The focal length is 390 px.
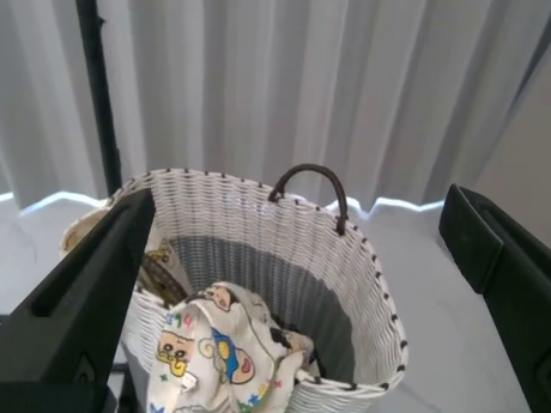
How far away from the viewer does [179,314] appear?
13.60 inches

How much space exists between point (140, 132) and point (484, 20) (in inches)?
41.84

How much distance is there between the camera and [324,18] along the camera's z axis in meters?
1.06

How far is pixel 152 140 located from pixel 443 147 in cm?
99.0

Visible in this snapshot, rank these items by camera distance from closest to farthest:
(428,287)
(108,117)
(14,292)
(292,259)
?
(108,117), (292,259), (14,292), (428,287)

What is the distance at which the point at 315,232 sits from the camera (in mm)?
650

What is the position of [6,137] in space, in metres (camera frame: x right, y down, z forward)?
(-0.826, -0.213, 1.160)

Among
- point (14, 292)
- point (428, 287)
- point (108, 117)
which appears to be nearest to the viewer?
point (108, 117)

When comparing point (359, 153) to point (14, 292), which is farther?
point (359, 153)

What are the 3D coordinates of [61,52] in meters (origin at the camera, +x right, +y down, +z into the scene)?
(-0.598, -0.433, 1.061)

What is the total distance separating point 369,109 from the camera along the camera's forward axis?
1227 mm

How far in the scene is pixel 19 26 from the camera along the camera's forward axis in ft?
3.35

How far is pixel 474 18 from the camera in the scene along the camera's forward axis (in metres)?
1.09

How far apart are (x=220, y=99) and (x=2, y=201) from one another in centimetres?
79.9

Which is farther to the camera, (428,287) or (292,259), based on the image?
(428,287)

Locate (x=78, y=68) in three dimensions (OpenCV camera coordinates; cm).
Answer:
(-56.2, -39.3, 108.5)

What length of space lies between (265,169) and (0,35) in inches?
33.27

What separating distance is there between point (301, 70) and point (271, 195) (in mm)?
615

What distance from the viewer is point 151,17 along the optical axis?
101.8 cm

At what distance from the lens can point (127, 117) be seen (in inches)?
46.71

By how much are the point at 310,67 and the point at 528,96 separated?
2.032ft

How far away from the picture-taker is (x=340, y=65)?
3.705 ft

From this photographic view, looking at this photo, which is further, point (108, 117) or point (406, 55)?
point (406, 55)
